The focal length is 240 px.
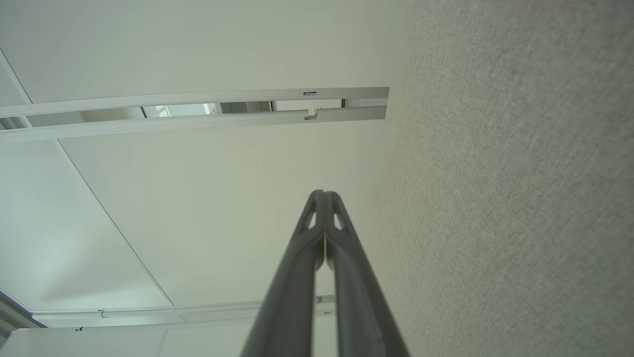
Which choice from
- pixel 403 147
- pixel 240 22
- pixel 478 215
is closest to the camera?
pixel 478 215

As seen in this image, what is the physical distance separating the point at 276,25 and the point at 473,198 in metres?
0.595

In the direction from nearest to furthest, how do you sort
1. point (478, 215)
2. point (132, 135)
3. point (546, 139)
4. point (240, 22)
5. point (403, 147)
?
point (546, 139)
point (478, 215)
point (403, 147)
point (240, 22)
point (132, 135)

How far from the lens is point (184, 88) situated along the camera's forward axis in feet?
2.145

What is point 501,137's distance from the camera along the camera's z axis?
0.523 ft

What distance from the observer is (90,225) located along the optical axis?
0.867 m

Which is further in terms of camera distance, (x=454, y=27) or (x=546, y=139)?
(x=454, y=27)

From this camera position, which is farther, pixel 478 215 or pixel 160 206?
pixel 160 206

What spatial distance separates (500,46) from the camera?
155 mm

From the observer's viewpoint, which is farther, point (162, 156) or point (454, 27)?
point (162, 156)

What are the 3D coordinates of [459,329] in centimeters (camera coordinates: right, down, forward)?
(13.2, 13.9, 21.8)

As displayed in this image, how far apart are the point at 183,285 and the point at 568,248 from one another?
126.1cm

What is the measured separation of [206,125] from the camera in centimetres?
70.6

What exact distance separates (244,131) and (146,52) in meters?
0.308

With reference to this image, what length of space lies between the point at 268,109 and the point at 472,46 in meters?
0.596

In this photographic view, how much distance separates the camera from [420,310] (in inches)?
11.55

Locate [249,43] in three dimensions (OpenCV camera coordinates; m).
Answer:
(-0.165, -0.335, 0.605)

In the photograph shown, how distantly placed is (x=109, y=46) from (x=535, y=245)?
0.881 meters

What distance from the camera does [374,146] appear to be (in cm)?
77.1

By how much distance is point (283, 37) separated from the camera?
600 millimetres

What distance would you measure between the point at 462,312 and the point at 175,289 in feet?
3.961

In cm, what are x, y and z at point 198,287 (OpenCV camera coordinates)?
(-52.2, 49.2, 107.5)

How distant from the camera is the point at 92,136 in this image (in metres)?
0.704
